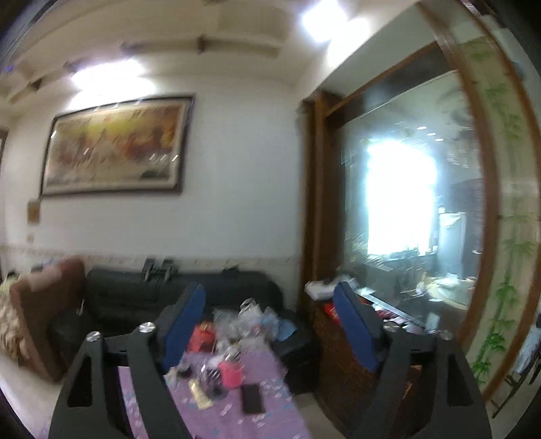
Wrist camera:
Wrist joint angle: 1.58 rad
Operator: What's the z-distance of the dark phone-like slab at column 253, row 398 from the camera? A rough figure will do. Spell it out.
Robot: Fifty-six centimetres.
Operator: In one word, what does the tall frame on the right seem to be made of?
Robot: Wood
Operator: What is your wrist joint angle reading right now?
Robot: 1.58 rad
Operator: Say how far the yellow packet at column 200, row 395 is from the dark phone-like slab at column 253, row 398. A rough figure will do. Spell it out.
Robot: Nineteen centimetres.
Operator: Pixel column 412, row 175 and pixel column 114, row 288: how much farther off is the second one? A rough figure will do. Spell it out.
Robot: Forty-seven centimetres.
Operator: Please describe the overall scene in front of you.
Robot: You're looking into a room with pale walls, a framed picture hanging high on the left and a tall mirror or glass panel in a brown frame on the right. Below is a low surface with a patterned covering and an assortment of small items, with dark seating behind it. Two dark gripper fingers reach in from the bottom of the view.
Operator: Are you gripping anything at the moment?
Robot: No, the gripper's fingers are open with nothing between them.
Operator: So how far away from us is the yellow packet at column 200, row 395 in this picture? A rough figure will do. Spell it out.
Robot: Fifty-four centimetres.
